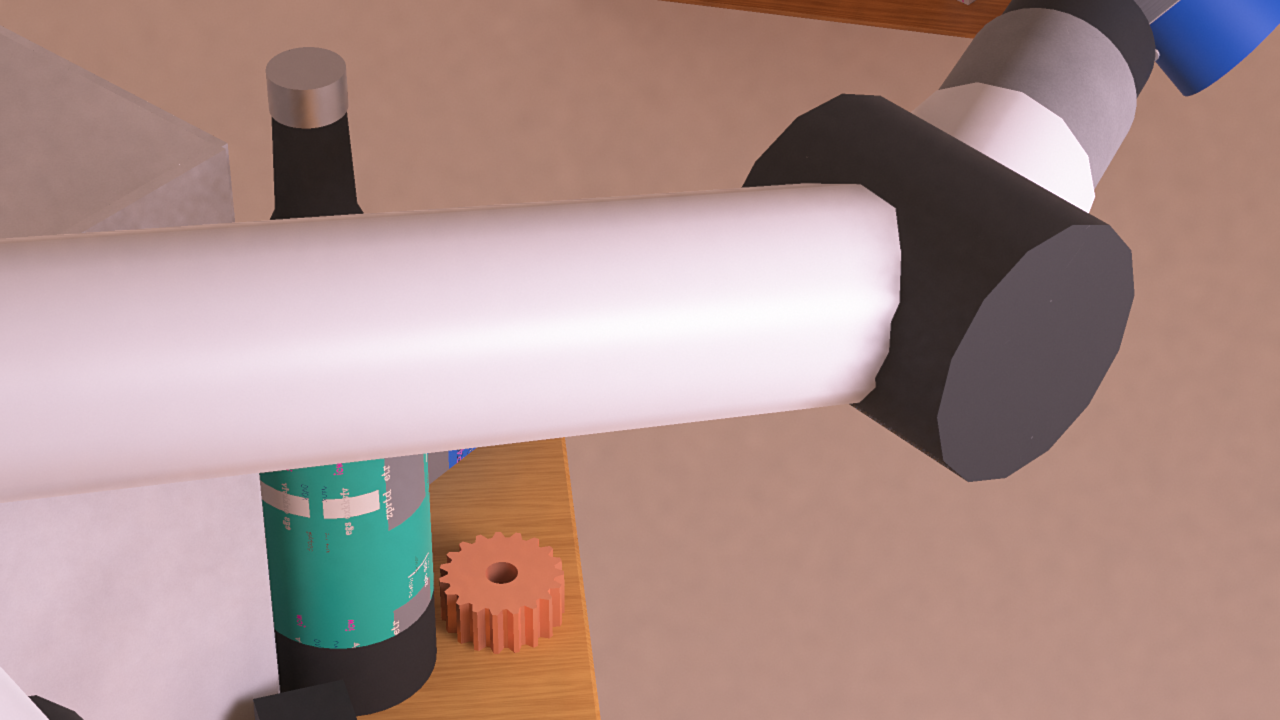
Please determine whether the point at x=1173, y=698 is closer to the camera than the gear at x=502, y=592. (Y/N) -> N
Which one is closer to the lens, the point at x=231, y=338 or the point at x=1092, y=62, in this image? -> point at x=231, y=338
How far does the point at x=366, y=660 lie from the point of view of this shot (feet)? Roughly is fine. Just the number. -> 4
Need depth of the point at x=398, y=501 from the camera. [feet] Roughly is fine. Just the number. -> 4
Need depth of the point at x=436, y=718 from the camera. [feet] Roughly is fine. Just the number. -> 4
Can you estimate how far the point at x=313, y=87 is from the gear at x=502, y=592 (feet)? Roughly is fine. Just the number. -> 1
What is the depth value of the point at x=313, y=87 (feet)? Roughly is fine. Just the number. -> 4
